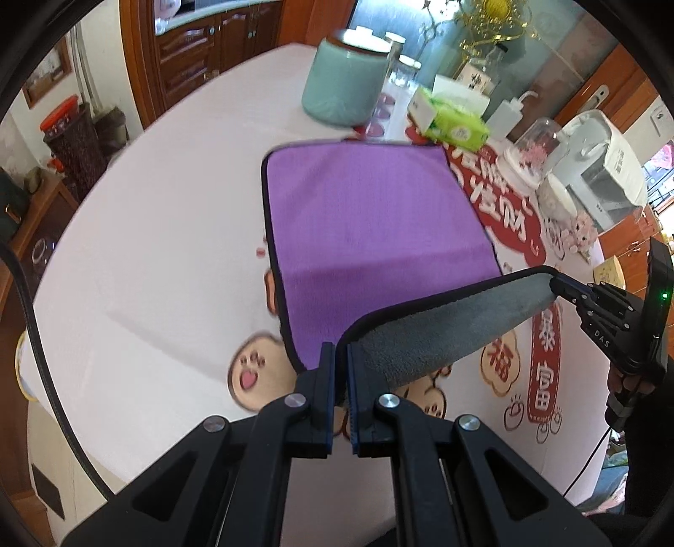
> Figure out the depth difference between the surface at (552, 263) and the closer surface at (153, 142)
Roughly is fine. Write numbers in words.
Eleven centimetres
> Figure out the depth difference between the surface at (280, 363) and the closer surface at (446, 298)
Roughly is fine. Write numbers in words.
Five centimetres
> Figure out the depth difference between the surface at (500, 366) and the closer surface at (382, 453)
Roughly is fine. Write numbers in words.
Twenty centimetres
